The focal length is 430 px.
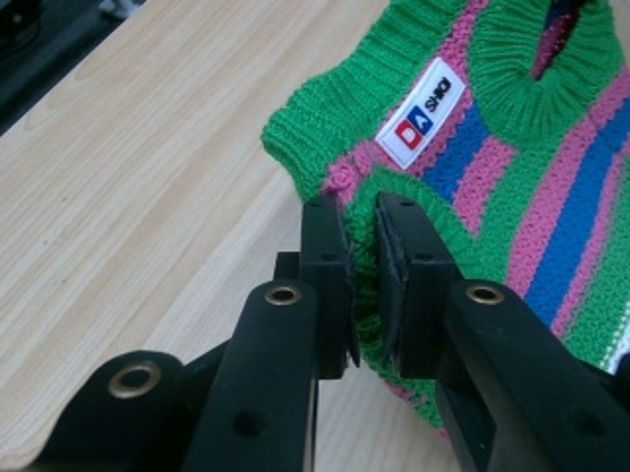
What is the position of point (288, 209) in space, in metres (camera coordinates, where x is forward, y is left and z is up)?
(0.205, 0.013, 0.013)

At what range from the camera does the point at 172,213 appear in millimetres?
220

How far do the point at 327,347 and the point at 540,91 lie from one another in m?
0.127

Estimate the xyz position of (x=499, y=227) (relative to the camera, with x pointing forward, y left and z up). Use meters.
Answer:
(0.143, -0.063, 0.003)

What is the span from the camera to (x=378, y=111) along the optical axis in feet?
0.405

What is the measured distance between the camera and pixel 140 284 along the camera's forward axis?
0.665ft

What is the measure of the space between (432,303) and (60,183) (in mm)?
242

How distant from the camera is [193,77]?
26.9 centimetres

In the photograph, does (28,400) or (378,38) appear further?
(28,400)

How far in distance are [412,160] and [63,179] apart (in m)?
0.210

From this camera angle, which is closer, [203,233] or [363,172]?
[363,172]

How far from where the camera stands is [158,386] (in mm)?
58

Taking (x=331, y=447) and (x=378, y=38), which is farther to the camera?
(x=331, y=447)

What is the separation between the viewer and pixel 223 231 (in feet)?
0.681

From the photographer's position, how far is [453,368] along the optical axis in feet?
0.249

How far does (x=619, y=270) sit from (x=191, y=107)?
0.747 feet

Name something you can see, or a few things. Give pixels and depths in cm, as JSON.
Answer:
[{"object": "white label", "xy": [422, 111], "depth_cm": 13.0}]

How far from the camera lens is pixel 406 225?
0.295ft
